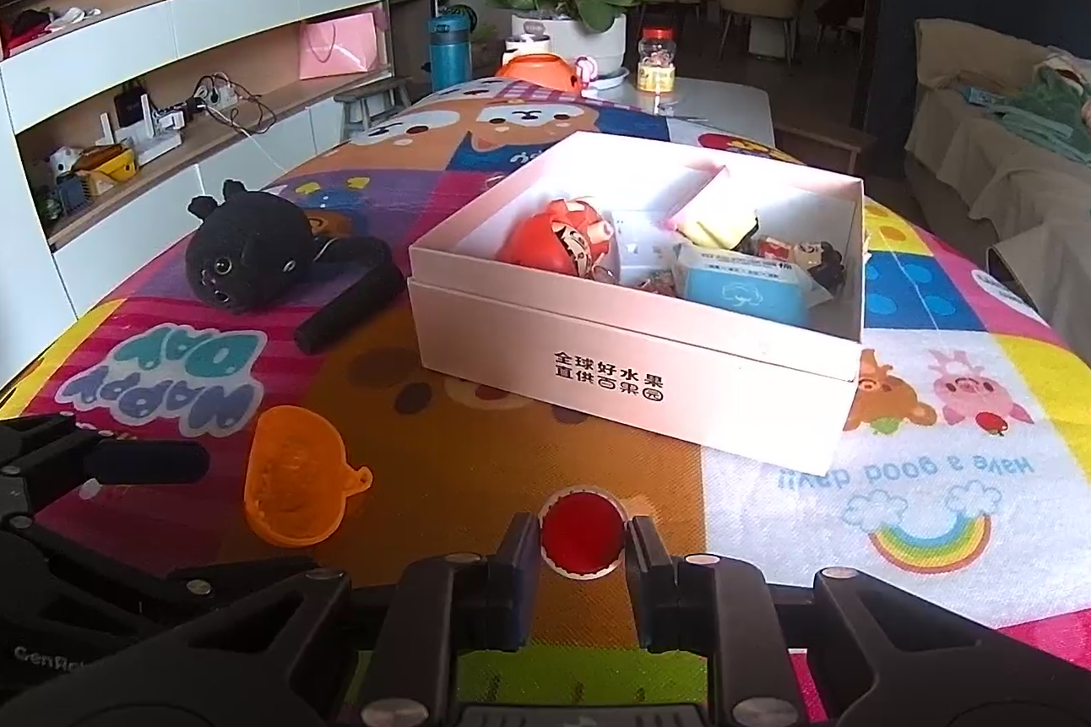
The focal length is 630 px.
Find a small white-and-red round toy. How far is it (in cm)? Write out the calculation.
Location: (583, 528)
Edge pixels: (571, 579), (589, 487)
Span in pixels = sqrt((589 - 571)**2 + (579 - 487)**2) = 94 px
Real span ~ 2.0 cm
Depth = focal length * real span / span in pixels = 630 * 2.0 / 94 = 13.4 cm
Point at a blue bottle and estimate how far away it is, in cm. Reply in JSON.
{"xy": [450, 37], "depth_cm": 84.5}
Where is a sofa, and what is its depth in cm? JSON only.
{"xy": [1079, 189], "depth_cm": 84.9}
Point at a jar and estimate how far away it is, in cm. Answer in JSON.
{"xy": [654, 58], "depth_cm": 121.4}
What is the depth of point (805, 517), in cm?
23.7
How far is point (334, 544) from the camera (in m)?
0.226
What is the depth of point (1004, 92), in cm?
134.0
